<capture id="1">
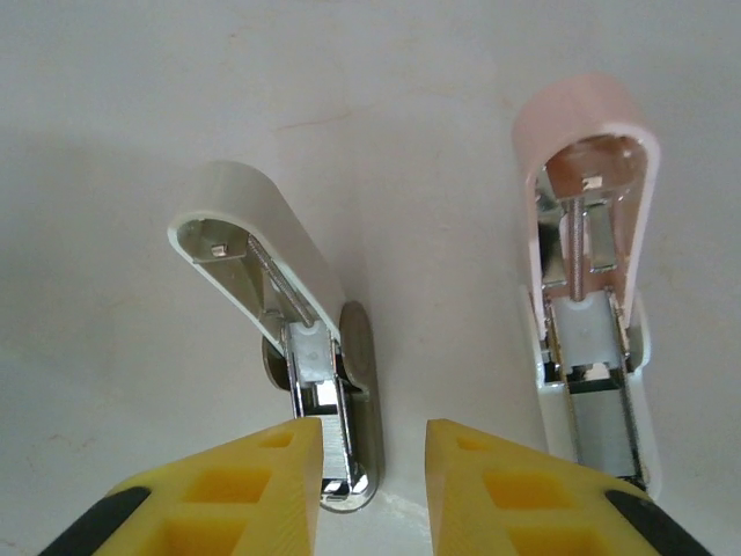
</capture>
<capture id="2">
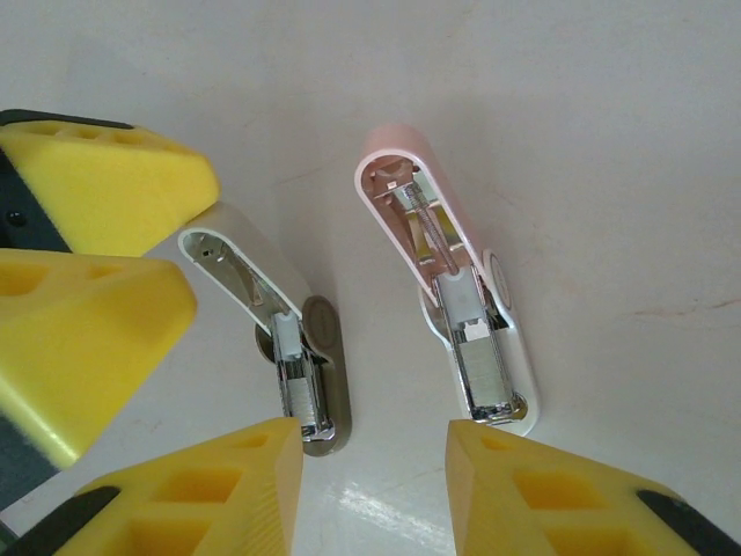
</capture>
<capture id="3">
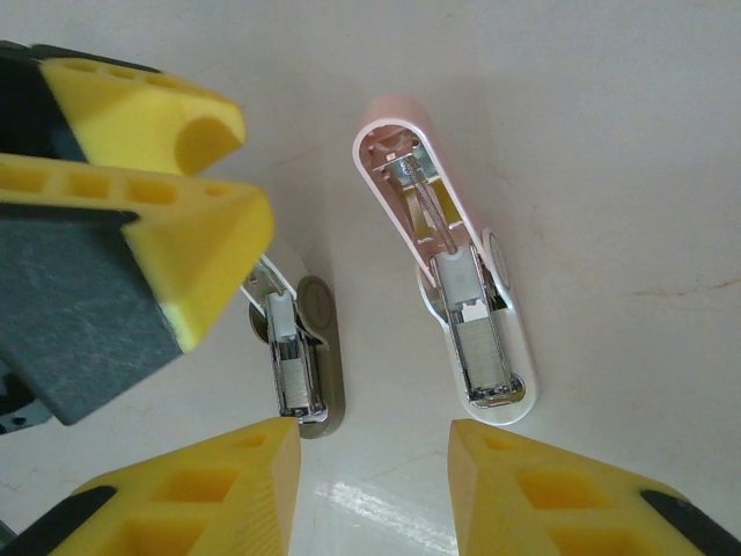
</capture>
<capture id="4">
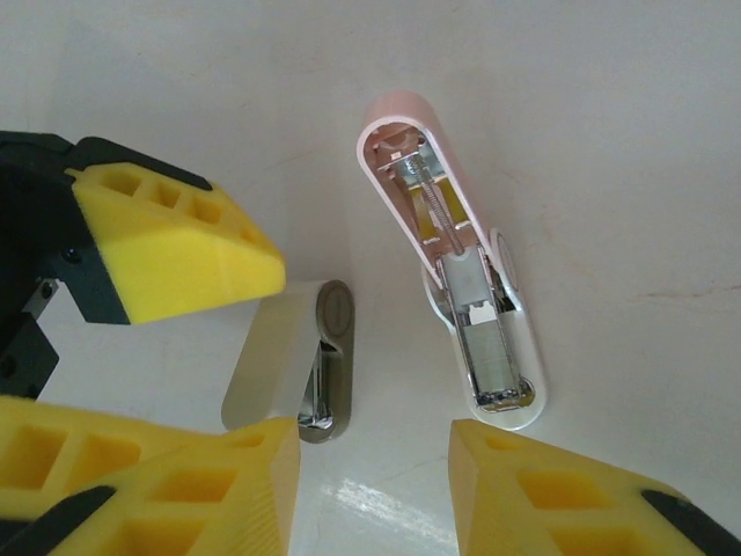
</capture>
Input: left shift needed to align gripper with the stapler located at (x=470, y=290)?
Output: No
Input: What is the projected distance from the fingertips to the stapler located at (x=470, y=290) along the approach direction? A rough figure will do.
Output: 6 centimeters
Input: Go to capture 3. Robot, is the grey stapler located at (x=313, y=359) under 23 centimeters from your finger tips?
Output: Yes
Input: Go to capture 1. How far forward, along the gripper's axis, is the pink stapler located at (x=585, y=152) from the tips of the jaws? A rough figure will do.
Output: 1 centimeter
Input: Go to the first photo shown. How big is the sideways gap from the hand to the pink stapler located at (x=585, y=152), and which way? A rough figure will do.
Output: Right 4 centimeters
